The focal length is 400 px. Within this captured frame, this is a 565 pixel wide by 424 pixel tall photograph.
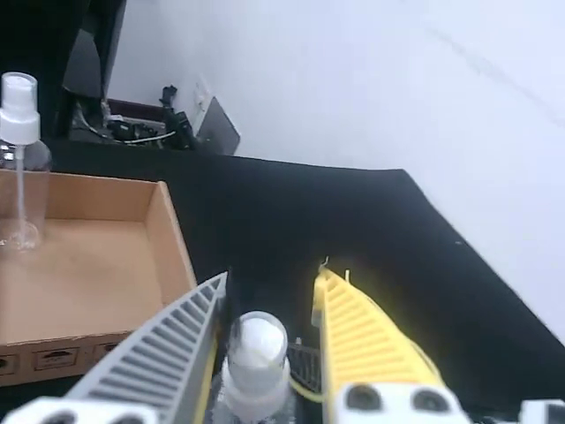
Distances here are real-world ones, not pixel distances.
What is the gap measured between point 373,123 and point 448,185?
21.2 centimetres

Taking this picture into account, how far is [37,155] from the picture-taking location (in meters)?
0.272

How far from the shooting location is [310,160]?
1023mm

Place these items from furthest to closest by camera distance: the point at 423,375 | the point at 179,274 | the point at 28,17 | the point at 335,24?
the point at 335,24 > the point at 28,17 > the point at 179,274 > the point at 423,375

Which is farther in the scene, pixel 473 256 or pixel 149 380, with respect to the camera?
pixel 473 256

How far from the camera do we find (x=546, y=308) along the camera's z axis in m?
0.593

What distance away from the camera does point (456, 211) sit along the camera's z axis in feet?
2.299

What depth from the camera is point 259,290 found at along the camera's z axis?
0.402 metres

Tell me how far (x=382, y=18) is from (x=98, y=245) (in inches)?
27.56

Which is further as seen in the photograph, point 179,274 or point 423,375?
point 179,274

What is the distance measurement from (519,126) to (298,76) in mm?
563

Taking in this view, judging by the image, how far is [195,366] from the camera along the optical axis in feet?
0.303

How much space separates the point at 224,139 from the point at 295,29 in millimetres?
477

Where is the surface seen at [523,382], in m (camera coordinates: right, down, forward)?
(0.296, 0.208, 0.474)

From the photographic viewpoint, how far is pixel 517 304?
1.978 feet

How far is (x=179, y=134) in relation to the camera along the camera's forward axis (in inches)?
62.85

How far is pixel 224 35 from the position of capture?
1.332m

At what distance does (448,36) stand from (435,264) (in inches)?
15.38

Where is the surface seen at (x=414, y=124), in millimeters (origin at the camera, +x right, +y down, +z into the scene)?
(267, -155, 759)

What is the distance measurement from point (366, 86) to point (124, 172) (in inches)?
22.97

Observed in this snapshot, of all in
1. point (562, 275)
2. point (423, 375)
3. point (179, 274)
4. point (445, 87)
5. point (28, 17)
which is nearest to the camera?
point (423, 375)

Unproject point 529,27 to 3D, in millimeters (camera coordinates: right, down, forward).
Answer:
(375, -262, 586)

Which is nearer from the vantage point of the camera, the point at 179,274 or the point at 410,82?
the point at 179,274
